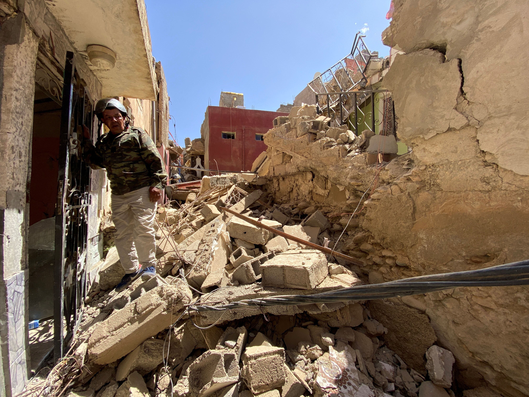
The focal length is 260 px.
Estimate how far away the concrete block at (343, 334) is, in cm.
251.0
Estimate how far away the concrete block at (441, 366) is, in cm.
227.9
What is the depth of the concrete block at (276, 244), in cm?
361.5
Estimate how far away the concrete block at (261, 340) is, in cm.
236.7
